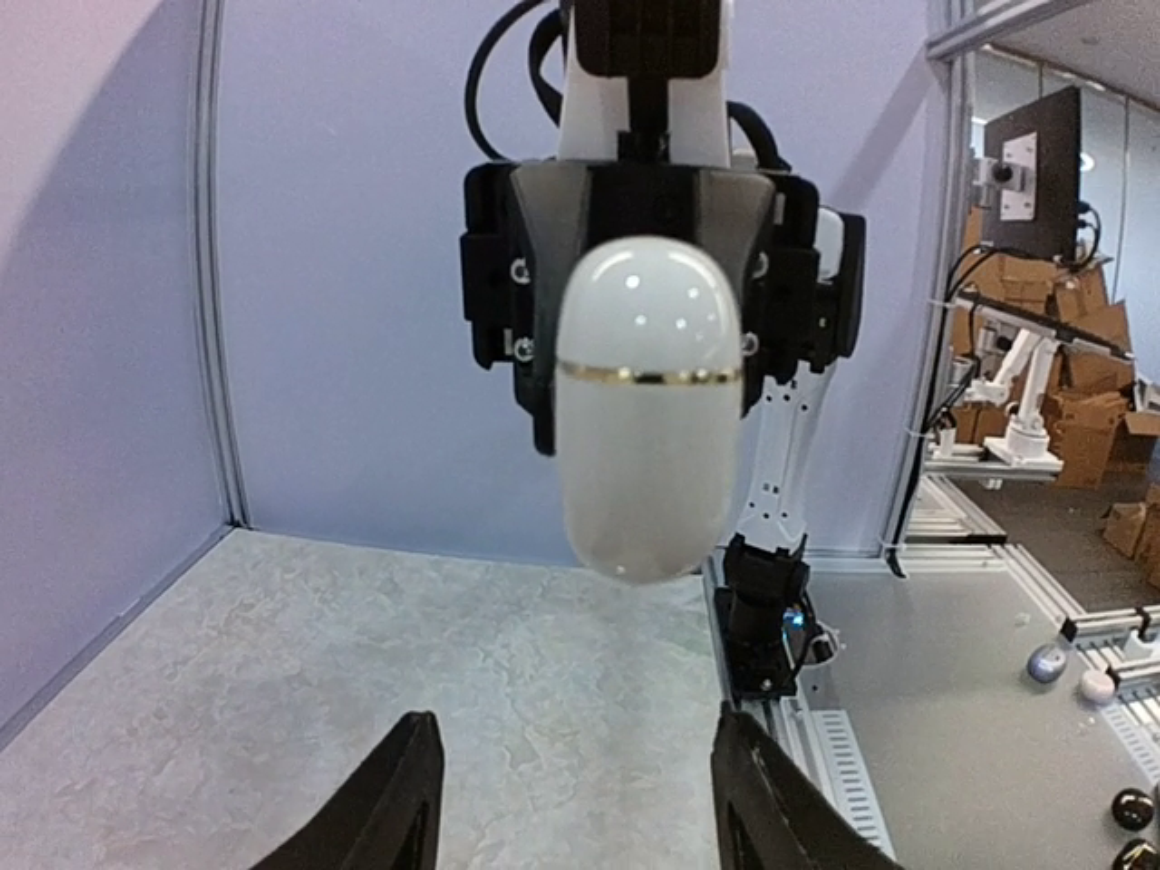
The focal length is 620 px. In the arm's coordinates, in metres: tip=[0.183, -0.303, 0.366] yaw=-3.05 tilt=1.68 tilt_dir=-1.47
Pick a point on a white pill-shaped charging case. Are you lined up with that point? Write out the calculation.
White pill-shaped charging case: at (649, 321)
Where the gripper would land if lowered vertically: (576, 746)
Gap right in the image ≈ 0.007 m
Gap up in the image ≈ 0.006 m
Image right, in the arm's axes = (cos(yaw), sin(yaw)) = (cos(-3.05), sin(-3.05)) = (-0.996, -0.091)
Image up, in the arm's axes = (-sin(yaw), cos(yaw)) = (0.091, -0.996)
Move = gap right × image right + gap up × image up = 0.007 × (-0.996, -0.091) + 0.006 × (0.091, -0.996) = (-0.006, -0.007) m
Goal = tip + move = (0.183, -0.303) + (-0.006, -0.007) = (0.177, -0.310) m
Length of the move = √((-0.006)² + (-0.007)²) = 0.009 m
Lined up (within 0.02 m)? 0.009 < 0.02, so yes
